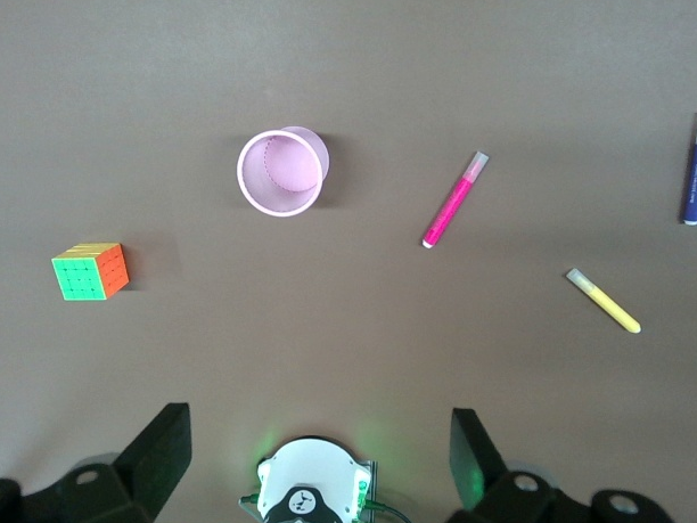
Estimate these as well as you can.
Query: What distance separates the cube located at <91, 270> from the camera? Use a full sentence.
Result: Along the camera's viewing axis, the cube located at <91, 270> is 560 millimetres out.
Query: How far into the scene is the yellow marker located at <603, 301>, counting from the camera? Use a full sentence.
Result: The yellow marker located at <603, 301> sits 585 millimetres from the camera.
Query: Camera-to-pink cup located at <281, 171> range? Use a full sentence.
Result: Relative to the camera, the pink cup located at <281, 171> sits at a depth of 552 millimetres.
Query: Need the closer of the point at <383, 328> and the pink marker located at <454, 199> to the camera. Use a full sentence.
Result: Comparing how far the point at <383, 328> and the pink marker located at <454, 199> are from the camera, the nearer is the pink marker located at <454, 199>.
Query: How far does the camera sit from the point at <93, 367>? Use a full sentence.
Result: The range from the camera to the point at <93, 367> is 691 millimetres.
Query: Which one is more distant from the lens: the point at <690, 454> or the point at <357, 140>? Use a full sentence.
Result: Seen from the camera, of the point at <690, 454> and the point at <357, 140> the further one is the point at <690, 454>.
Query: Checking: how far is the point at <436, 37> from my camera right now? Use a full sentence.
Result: From where the picture was taken, the point at <436, 37> is about 492 millimetres away.
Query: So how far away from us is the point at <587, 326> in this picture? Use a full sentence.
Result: The camera is separated from the point at <587, 326> by 609 millimetres.
